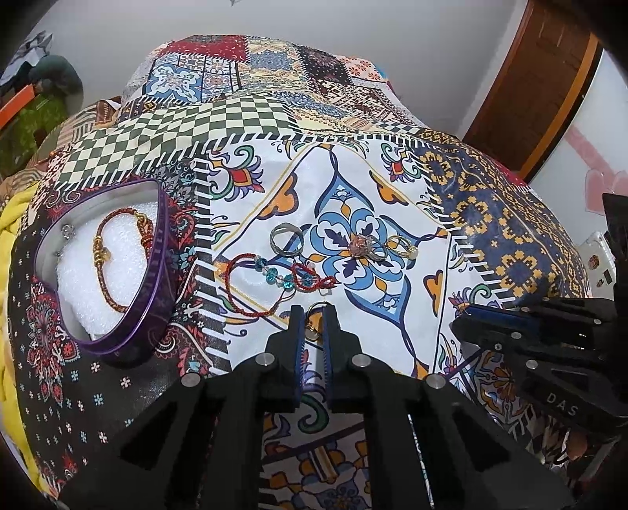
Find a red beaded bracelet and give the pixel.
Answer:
(272, 277)

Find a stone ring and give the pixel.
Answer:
(362, 247)

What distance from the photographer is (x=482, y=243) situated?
0.172 metres

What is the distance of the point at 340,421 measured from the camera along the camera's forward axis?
94 millimetres

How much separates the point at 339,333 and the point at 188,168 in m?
0.157

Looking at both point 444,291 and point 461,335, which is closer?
point 461,335

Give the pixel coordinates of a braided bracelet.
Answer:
(117, 255)

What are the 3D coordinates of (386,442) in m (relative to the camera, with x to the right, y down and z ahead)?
(0.017, 0.046, 0.043)

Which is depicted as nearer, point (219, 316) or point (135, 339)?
point (135, 339)

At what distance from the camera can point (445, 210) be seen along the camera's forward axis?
205 millimetres

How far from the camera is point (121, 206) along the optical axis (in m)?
0.113

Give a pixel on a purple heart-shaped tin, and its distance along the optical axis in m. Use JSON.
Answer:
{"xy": [154, 274], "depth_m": 0.091}

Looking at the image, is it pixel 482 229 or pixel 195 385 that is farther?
pixel 482 229

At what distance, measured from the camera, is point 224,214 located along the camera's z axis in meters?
0.152

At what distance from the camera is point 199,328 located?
10.7 cm

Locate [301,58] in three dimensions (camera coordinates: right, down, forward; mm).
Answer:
(-38, -529, 498)

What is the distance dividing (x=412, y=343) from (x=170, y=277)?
0.457ft

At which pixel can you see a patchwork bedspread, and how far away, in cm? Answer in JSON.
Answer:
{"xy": [490, 204], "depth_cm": 18.1}

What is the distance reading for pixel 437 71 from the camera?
123.9 centimetres

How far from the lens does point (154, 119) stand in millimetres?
186

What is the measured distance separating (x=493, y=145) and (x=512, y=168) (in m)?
0.247

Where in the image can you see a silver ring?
(285, 240)

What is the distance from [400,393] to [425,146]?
0.254 metres
